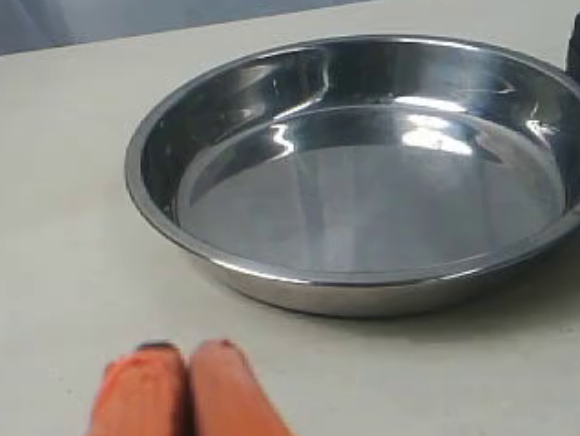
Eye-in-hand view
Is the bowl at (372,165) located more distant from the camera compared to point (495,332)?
Yes
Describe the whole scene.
A shallow, shiny metal bowl rests empty on a pale, off-white tabletop, reflecting light on its inside. Two orange gripper fingers reach in from the bottom edge, to the left of center. A bluish-grey area is visible beyond the table at the top left, and part of something dark shows at the right edge.
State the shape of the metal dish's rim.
Round
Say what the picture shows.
A shiny, shallow metal bowl sits on a pale surface, with two orange gripper fingers at the bottom edge of the view.
